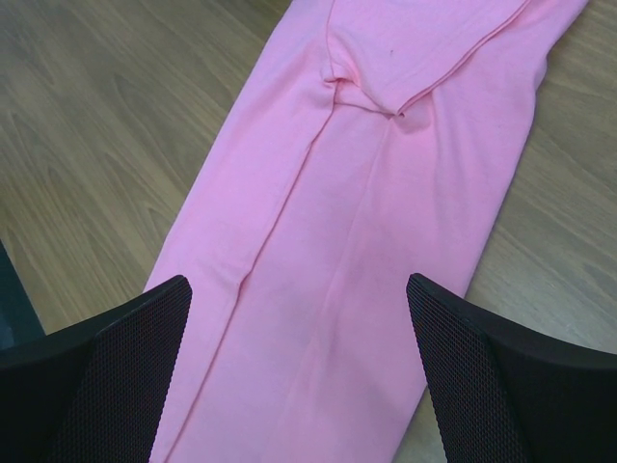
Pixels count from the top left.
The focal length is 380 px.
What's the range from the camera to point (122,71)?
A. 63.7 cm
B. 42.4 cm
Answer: B.
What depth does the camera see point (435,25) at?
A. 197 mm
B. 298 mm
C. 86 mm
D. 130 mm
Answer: B.
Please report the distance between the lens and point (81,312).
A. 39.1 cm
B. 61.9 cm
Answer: A.
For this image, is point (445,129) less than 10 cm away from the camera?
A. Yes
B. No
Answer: B.
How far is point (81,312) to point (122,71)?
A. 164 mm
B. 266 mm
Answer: B.
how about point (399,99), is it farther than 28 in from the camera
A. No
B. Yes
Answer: A.
